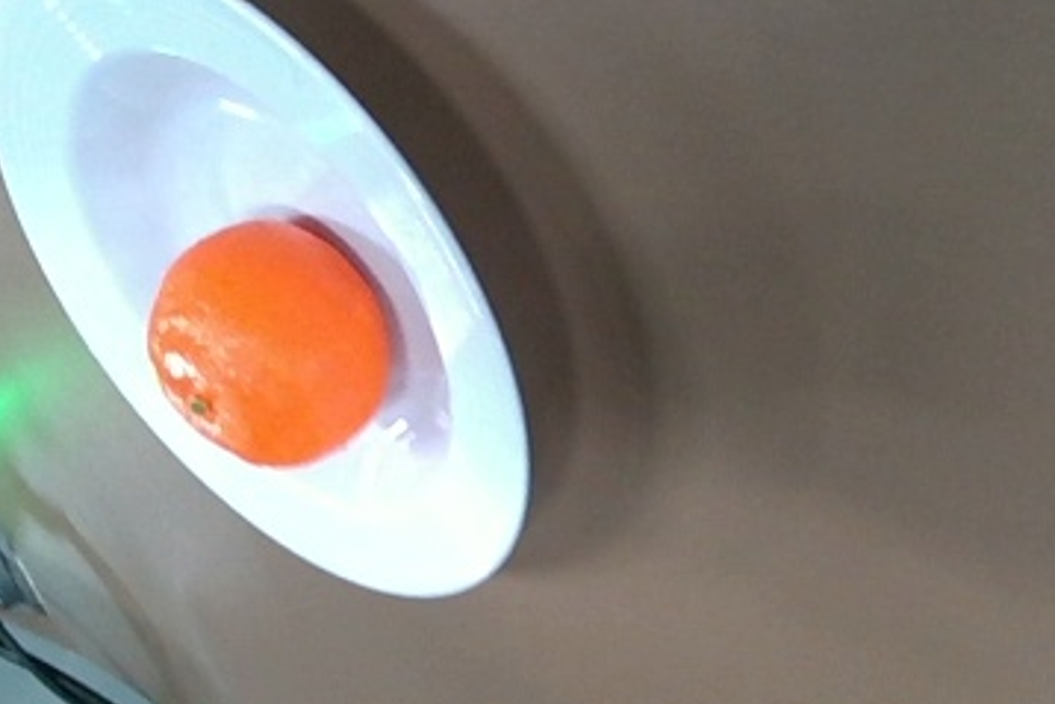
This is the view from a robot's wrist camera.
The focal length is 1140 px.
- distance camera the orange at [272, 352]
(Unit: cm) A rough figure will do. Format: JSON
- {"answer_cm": 32}
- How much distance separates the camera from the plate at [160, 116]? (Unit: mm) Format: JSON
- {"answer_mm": 344}
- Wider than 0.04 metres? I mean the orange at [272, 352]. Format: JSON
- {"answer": true}
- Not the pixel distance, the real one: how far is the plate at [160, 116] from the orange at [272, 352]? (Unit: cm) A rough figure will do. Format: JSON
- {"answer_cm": 9}
